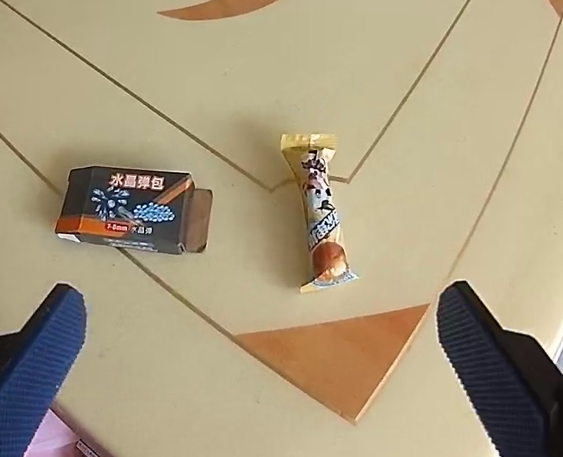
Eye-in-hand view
The spot at pixel x=377, y=221 — depth? Answer: 339 mm
Depth to the spot at pixel x=274, y=81, please. Answer: 374 mm
Which is at a greater distance from the camera, the spot at pixel x=64, y=353 or the spot at pixel x=34, y=187? Answer: the spot at pixel x=34, y=187
How far away from the viewer does the spot at pixel x=424, y=370 sit? Answer: 306 mm
